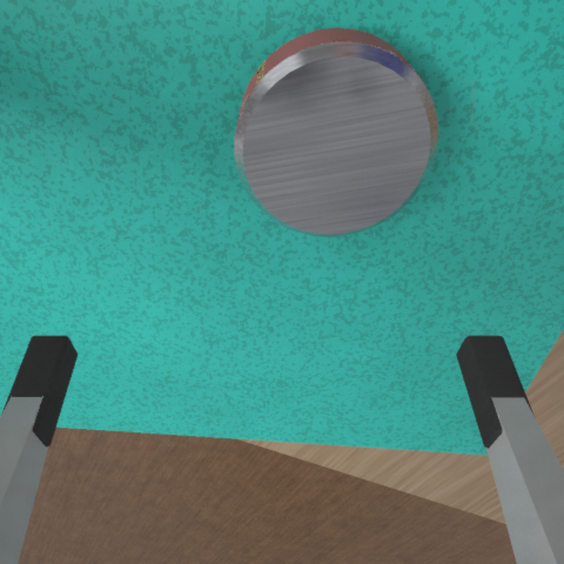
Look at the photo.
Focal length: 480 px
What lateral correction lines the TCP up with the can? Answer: Right 1in.
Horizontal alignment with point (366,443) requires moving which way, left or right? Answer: Right.
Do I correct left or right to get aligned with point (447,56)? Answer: Right.
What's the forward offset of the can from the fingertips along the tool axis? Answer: Approx. 4in.
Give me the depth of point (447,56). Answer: Approx. 8in.
